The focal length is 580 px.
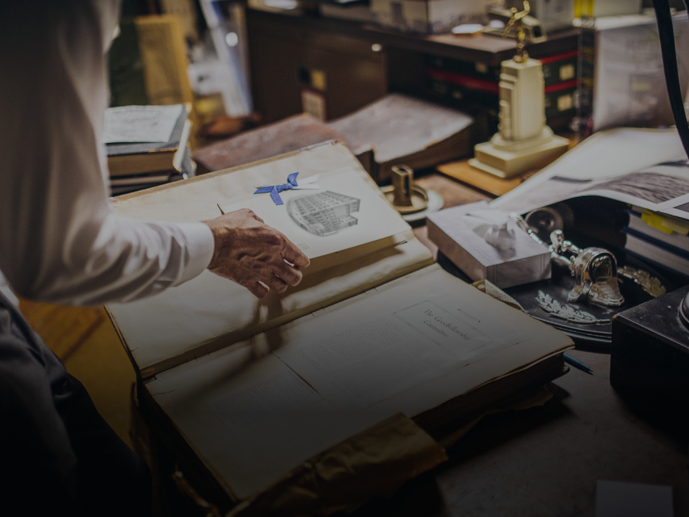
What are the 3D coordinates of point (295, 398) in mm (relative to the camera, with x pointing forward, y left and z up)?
(658, 56, -160)

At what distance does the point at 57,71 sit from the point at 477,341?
54cm

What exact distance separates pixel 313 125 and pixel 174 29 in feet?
5.67

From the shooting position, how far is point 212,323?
77 cm

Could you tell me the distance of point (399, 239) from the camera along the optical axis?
0.92 metres

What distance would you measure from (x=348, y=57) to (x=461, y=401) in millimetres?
1767

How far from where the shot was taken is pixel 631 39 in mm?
1284

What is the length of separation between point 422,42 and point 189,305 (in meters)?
1.15

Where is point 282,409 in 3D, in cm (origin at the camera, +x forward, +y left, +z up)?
(64, 7, -17)

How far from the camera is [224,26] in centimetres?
337

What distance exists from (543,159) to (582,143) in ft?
0.40

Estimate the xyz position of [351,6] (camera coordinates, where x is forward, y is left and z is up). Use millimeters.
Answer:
(2082, -24, 908)

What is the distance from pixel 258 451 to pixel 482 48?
1.15 m

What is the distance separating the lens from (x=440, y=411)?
65 centimetres

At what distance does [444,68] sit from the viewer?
5.81ft

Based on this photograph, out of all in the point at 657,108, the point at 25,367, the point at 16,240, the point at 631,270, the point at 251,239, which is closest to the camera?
the point at 16,240

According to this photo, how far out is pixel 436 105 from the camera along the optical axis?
1674 mm

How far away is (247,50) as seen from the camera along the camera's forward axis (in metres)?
3.11

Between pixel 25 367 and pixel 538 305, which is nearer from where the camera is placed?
pixel 25 367

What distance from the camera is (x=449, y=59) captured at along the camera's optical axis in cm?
174

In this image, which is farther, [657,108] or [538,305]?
[657,108]

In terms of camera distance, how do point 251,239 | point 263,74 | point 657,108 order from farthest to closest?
point 263,74
point 657,108
point 251,239
